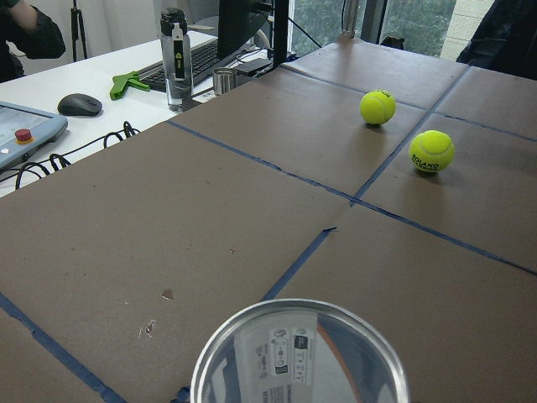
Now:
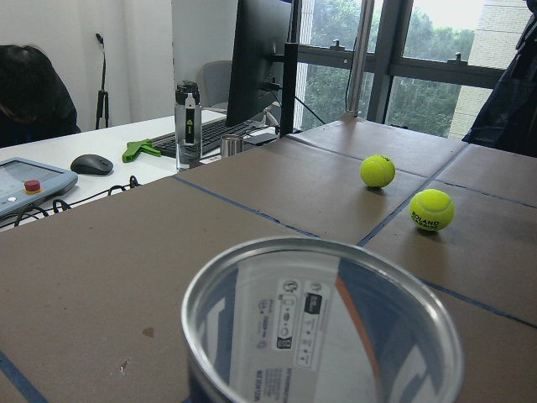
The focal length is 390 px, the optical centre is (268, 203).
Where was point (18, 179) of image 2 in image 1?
[7, 127]
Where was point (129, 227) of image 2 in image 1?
[132, 183]
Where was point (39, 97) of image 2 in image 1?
[10, 29]
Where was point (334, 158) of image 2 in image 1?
[332, 90]
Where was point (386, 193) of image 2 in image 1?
[385, 130]
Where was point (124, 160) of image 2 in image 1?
[112, 98]
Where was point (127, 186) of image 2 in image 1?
[122, 132]
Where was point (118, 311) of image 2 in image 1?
[136, 274]
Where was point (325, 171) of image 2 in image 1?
[323, 107]
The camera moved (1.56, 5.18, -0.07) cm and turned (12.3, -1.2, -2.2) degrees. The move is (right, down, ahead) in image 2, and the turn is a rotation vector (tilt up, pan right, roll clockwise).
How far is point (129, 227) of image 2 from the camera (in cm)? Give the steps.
Match in image 1: (132, 183)
Lens distortion: small
Corrected for the turn = (132, 183) rotated by (-12.3, 1.2, 2.2) degrees = (139, 262)
Parallax in y = 262 - 227 = 35 px
Pixels from centre = 262 - 203 = 59 px
Depth = (focal length · move down - pixels from centre · move ahead) / parallax = (390 · 5.18 - 59 · (-0.07)) / 35 = (2020.2 - (-4.13)) / 35 = 2024.33 / 35 = 57.8 cm
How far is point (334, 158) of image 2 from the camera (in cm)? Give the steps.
Match in image 1: (332, 90)
Lens distortion: small
Corrected for the turn = (332, 90) rotated by (-12.3, 1.2, 2.2) degrees = (341, 179)
Parallax in y = 179 - 158 = 21 px
Pixels from centre = 179 - 203 = -24 px
Depth = (focal length · move down - pixels from centre · move ahead) / parallax = (390 · 5.18 - (-24) · (-0.07)) / 21 = (2020.2 - 1.68) / 21 = 2018.52 / 21 = 96.1 cm
